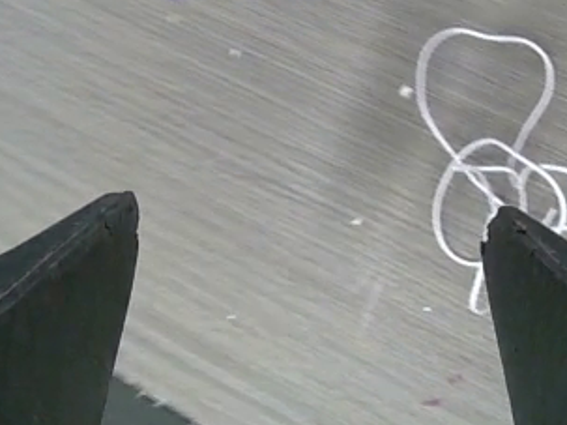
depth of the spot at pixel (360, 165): 32.6 cm.
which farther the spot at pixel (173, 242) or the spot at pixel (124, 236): The spot at pixel (173, 242).
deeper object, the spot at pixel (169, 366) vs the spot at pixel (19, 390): The spot at pixel (169, 366).
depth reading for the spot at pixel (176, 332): 36.7 cm.
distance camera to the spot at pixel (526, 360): 12.1 cm.
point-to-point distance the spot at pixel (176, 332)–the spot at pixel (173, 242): 4.4 cm.
